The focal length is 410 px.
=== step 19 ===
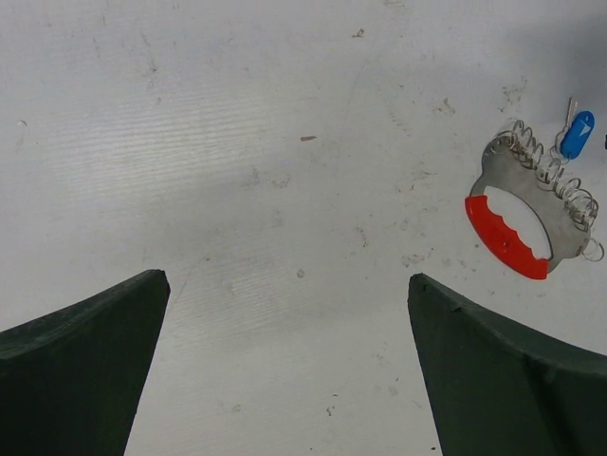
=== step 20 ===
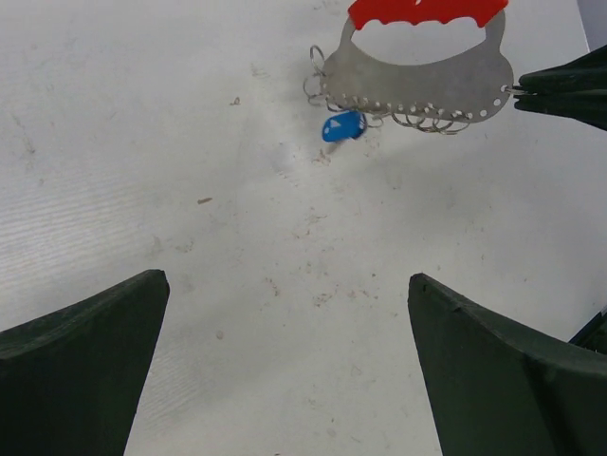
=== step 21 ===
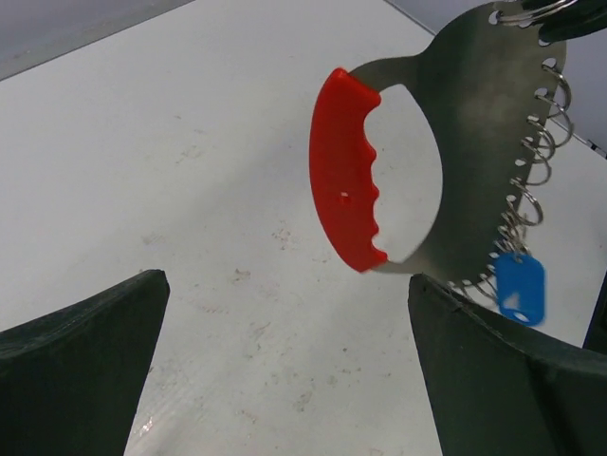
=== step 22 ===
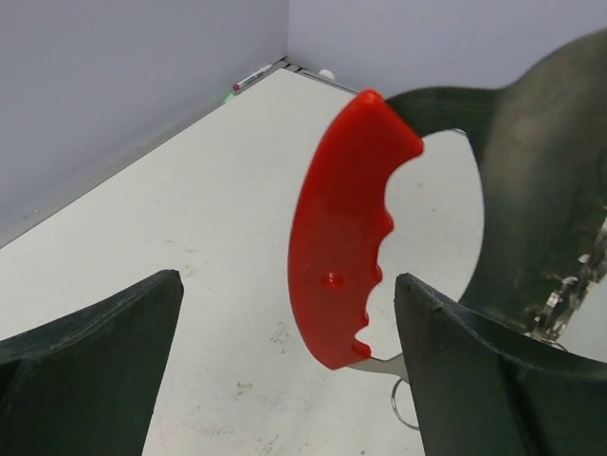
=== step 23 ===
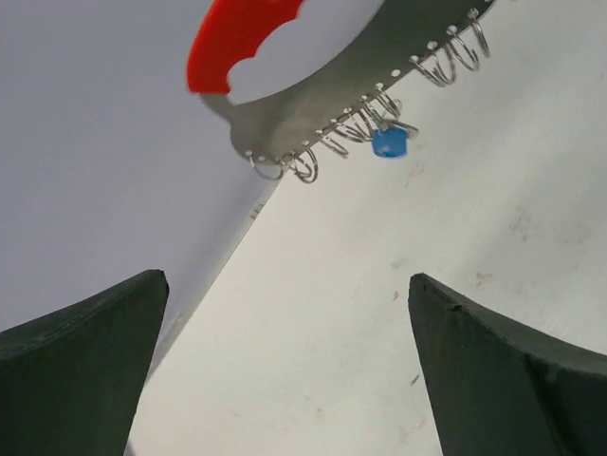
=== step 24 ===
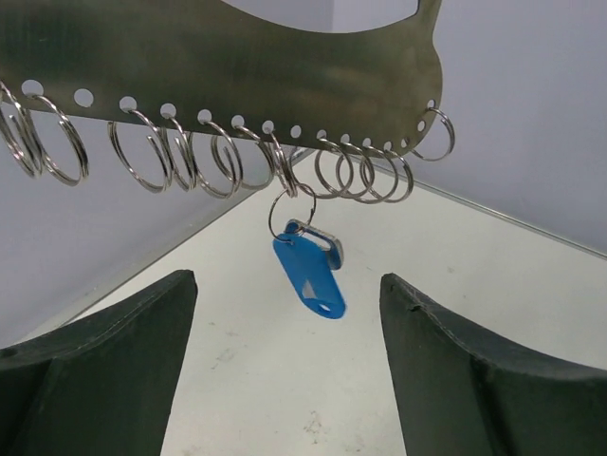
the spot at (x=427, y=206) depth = 782 mm
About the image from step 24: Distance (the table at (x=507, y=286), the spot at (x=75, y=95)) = 664 mm
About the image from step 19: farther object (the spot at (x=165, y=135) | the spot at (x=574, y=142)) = The spot at (x=574, y=142)
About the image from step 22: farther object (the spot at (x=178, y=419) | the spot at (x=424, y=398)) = The spot at (x=178, y=419)
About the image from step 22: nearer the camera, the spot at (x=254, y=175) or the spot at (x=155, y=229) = The spot at (x=155, y=229)
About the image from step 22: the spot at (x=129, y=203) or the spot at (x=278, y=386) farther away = The spot at (x=129, y=203)
